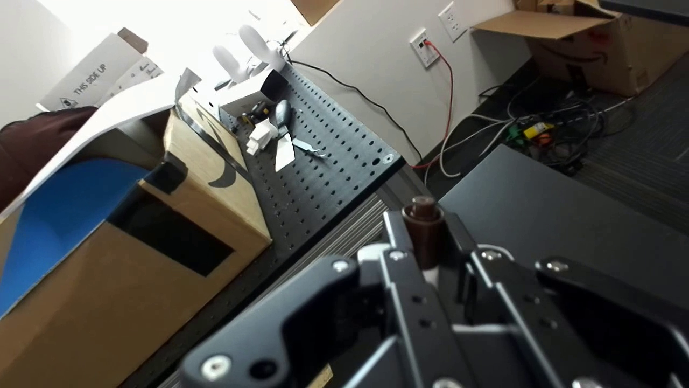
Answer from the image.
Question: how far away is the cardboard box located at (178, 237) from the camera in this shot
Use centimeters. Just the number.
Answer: 42.3

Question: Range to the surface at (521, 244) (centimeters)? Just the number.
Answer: 37.7

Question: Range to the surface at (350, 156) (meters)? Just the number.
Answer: 0.496

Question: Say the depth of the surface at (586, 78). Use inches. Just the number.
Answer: 51.2

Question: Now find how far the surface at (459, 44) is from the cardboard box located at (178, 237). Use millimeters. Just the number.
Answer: 1212

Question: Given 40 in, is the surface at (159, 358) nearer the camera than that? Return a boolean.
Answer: True

